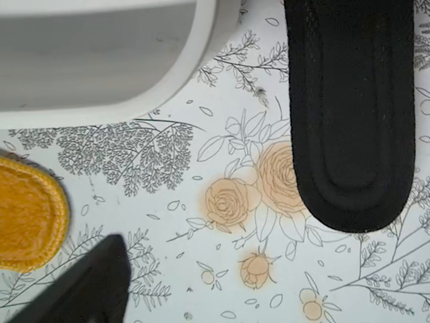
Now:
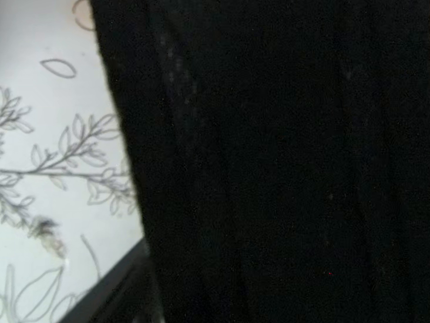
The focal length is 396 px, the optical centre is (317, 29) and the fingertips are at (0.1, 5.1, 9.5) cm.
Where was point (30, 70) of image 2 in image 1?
[260, 22]
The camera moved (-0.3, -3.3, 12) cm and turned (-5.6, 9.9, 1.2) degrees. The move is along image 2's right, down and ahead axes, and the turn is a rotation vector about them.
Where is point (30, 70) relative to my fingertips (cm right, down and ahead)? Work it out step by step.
Match in image 1: (260, 22)
Lens distortion: small
Corrected for the turn = (260, 22) rotated by (5.6, -9.9, -1.2) degrees = (186, -16)
Parallax in x = 186 - 30 = 156 px
Pixels from centre = 186 - 317 = -131 px
Depth = (focal length * move right - pixels from centre * move ahead) / parallax = (396 * (-0.3) - (-131) * 12) / 156 = (-118.8 - (-1572)) / 156 = 1453.2 / 156 = 9.3 cm
Right of the camera = (x - centre x) * depth / focal length = (30 - 317) * 9.3 / 396 = -6.7 cm
Down from the camera = (y - centre y) * depth / focal length = (70 - 29) * 9.3 / 396 = 1.0 cm
Offset = (right, down, depth) - fingertips = (-6.7, 1.0, 9.3) - (0.1, 5.1, 9.5) = (-6.8, -4.1, -0.2) cm
Would the fingertips close on that exact spot? no
